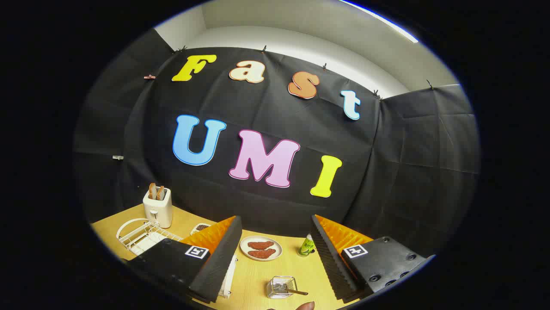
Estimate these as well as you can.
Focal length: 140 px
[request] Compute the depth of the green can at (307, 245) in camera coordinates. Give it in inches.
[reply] Approx. 19.8 inches.
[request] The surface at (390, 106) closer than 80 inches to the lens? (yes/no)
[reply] Yes.
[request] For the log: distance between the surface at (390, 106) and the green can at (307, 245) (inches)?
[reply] Approx. 51.9 inches.
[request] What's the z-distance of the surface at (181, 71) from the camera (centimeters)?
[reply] Approx. 61.4 centimeters.
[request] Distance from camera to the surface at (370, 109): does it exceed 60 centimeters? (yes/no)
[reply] Yes.
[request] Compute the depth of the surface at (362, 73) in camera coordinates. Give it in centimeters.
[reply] Approx. 92.8 centimeters.
